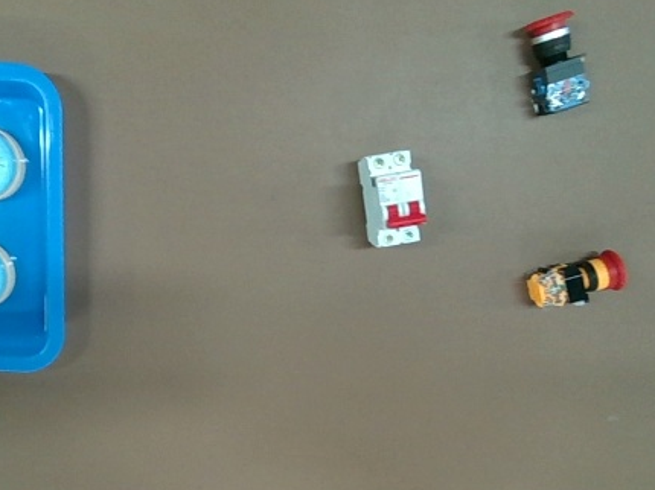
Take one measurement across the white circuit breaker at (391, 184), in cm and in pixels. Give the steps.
Actual size ≈ 7.7 cm
Edge pixels: (387, 152), (399, 244)
Size in the image = √((399 − 387)² + (244 − 152)²) = 93 px
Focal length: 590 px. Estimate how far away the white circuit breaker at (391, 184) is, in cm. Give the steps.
Distance = focal length × actual size / size in the image = 590 × 7.7 / 93 = 48.8 cm
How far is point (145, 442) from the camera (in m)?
0.58
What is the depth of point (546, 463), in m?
0.60
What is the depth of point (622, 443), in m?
0.59
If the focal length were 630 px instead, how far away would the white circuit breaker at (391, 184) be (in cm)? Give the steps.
Distance = focal length × actual size / size in the image = 630 × 7.7 / 93 = 52.2 cm
